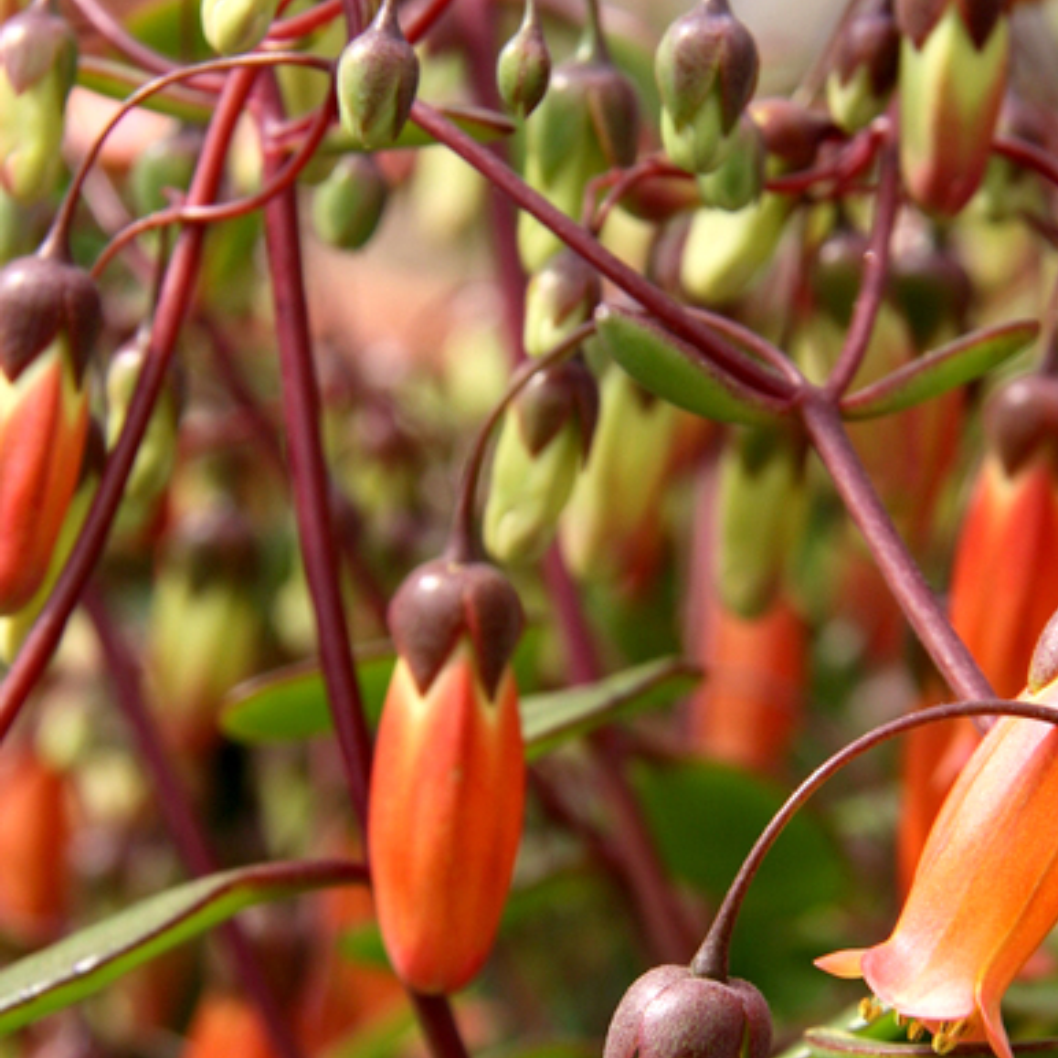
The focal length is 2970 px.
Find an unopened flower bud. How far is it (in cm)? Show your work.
Position in the image: (445, 774)
Edge pixels: (434, 993), (461, 566)
Span in the image = √((461 - 434)² + (993 - 566)²) = 428 px
Physical span ≈ 2.6 cm
Distance from the camera = focal length · physical span / span in the image = 2970 · 2.6 / 428 = 18.0 cm
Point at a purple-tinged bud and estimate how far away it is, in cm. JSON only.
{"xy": [952, 64], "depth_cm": 18.8}
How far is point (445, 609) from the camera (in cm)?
18.7
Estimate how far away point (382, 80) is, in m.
0.168
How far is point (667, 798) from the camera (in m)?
0.265
